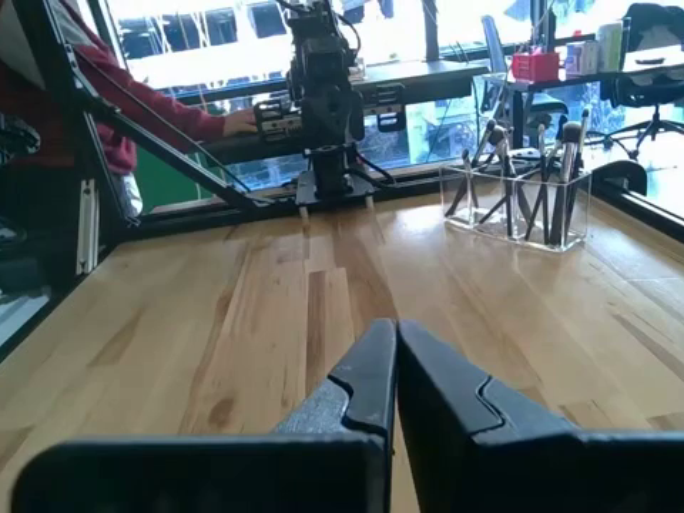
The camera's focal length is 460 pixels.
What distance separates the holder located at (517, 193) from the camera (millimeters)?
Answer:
556
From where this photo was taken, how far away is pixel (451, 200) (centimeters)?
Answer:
67.1
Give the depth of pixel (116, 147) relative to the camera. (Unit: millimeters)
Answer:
751
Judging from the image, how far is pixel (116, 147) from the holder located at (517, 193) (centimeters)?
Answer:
61.6
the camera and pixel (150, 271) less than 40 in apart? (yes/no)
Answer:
yes
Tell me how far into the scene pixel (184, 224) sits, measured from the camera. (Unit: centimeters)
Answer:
75.6
